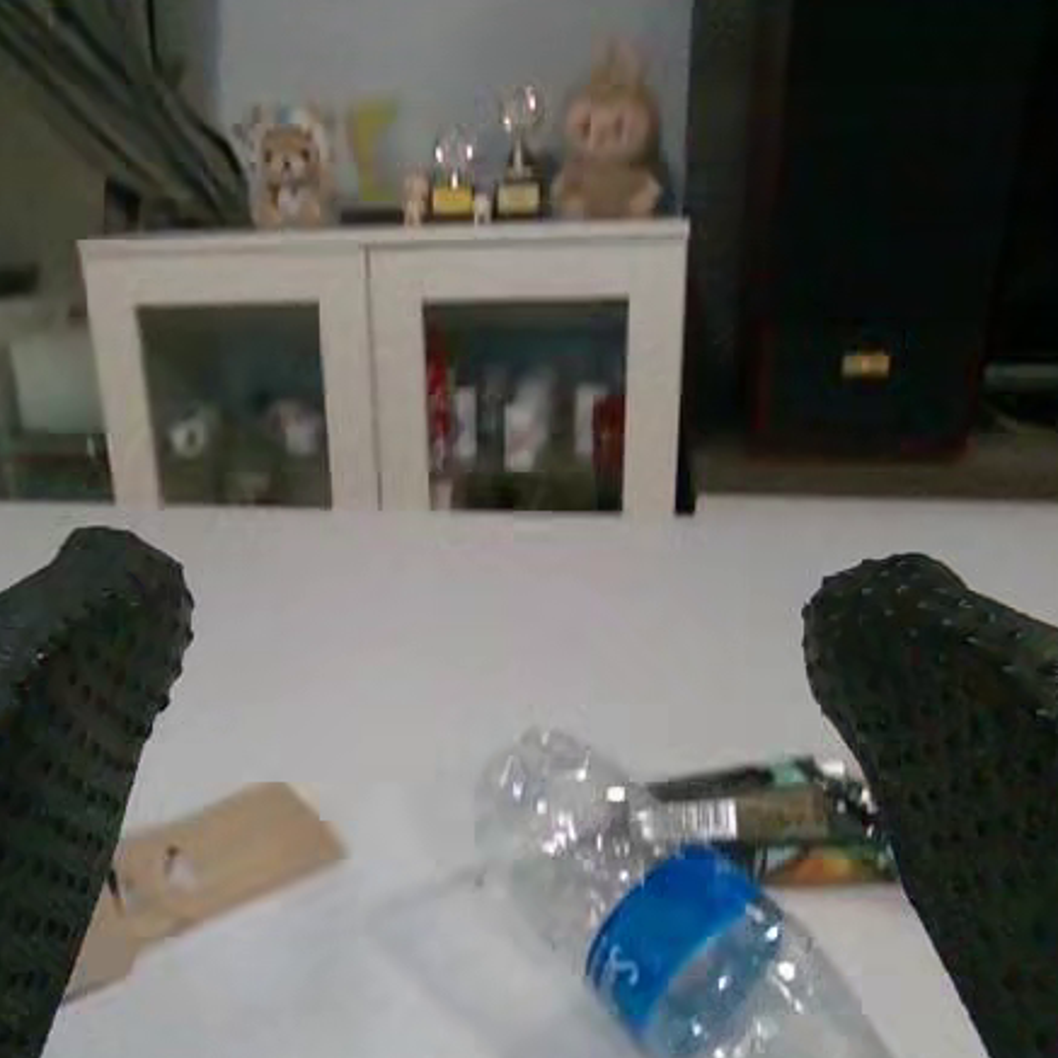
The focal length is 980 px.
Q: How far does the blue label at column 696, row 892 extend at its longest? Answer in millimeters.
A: 45 mm
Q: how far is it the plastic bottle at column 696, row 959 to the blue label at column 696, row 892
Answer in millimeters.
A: 16 mm
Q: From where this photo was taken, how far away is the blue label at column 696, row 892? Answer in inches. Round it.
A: 10 in
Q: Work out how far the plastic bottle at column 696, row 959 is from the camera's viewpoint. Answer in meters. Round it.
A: 0.24 m
